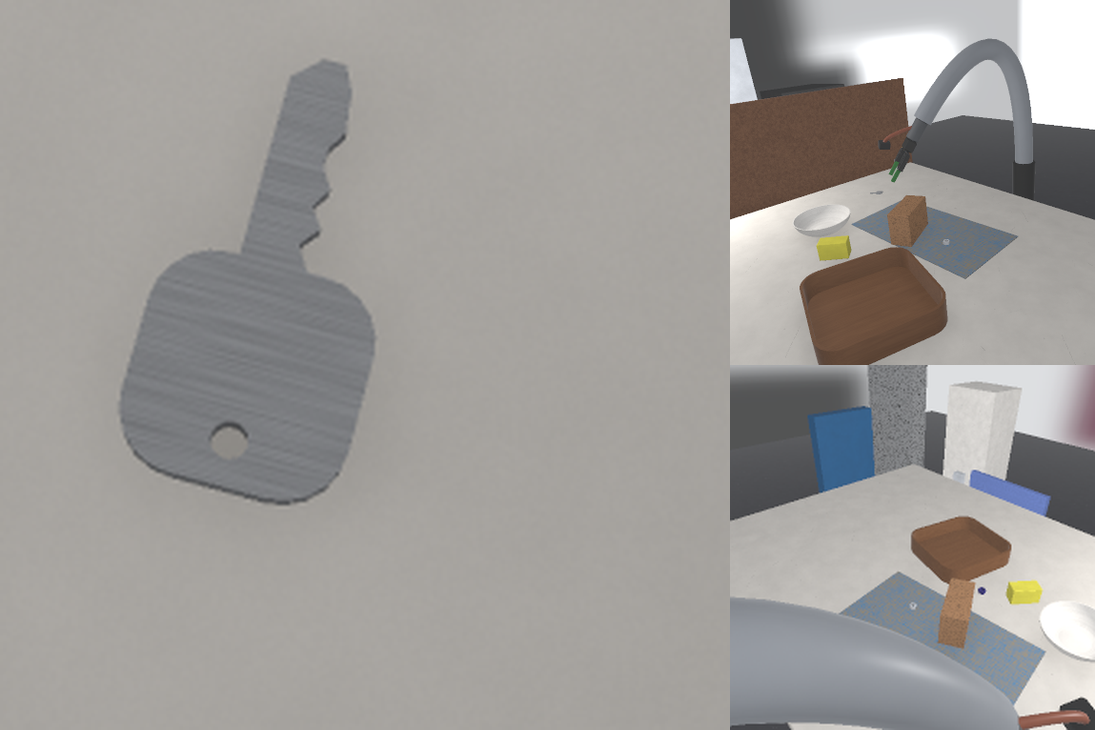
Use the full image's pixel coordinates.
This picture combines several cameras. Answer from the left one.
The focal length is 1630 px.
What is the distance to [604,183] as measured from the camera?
185 mm

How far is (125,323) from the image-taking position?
0.176 metres

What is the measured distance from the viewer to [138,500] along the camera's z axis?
0.563 feet

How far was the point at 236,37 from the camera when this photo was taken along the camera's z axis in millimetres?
185

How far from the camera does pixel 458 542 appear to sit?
0.174m

